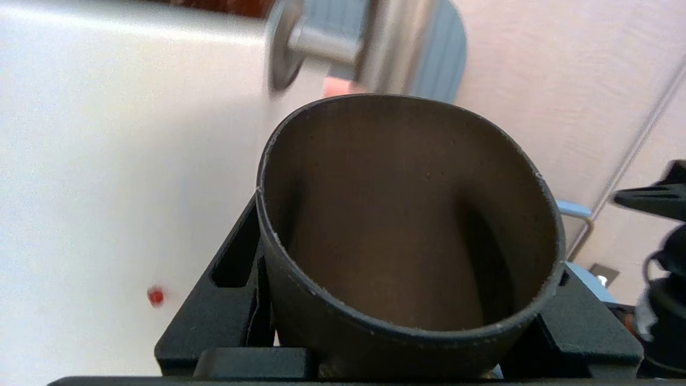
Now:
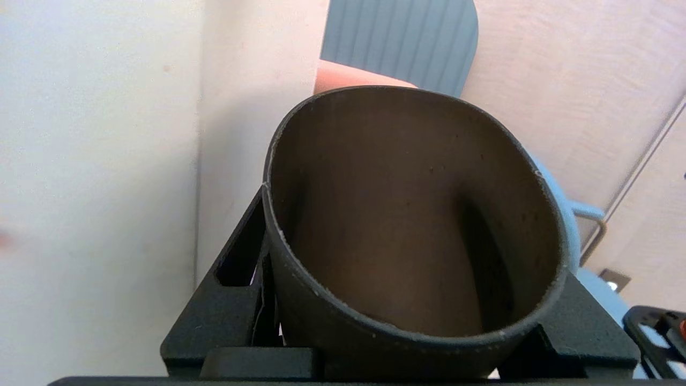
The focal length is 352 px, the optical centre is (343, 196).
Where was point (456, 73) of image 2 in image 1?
[449, 82]
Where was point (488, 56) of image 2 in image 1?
[477, 67]
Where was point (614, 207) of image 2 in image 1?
[601, 206]
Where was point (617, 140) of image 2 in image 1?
[602, 143]
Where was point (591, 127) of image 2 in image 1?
[577, 131]
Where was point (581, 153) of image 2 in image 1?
[568, 156]
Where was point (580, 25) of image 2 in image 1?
[563, 37]
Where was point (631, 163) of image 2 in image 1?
[616, 164]
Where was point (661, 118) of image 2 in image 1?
[642, 121]
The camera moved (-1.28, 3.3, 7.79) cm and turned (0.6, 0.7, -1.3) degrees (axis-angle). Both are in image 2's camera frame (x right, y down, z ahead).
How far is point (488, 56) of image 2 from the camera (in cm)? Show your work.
Same point in image 1: (477, 67)
Lens distortion: small
Without the rotation = (477, 67) rotated by (-0.6, -0.7, 1.3) degrees = (474, 75)
Parallax in y = 75 − 56 = 19 px
Pixels from centre = 75 − 196 = -121 px
Depth = (focal length × move down − pixels from centre × move ahead) / parallax = (352 × 3.3 − (-121) × 7.79) / 19 = (1161.6 − (-942.59)) / 19 = 2104.19 / 19 = 110.7 cm
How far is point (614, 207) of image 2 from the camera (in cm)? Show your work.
Same point in image 1: (601, 206)
Lens distortion: small
Without the rotation = (601, 206) rotated by (-0.6, -0.7, 1.3) degrees = (594, 215)
Parallax in x = 594 − 614 = -20 px
Pixels from centre = 594 − 343 = 251 px
Depth = (focal length × move right − pixels from centre × move ahead) / parallax = (352 × (-1.28) − 251 × 7.79) / (-20) = (-450.56 − 1955.29) / (-20) = -2405.85 / (-20) = 120.3 cm
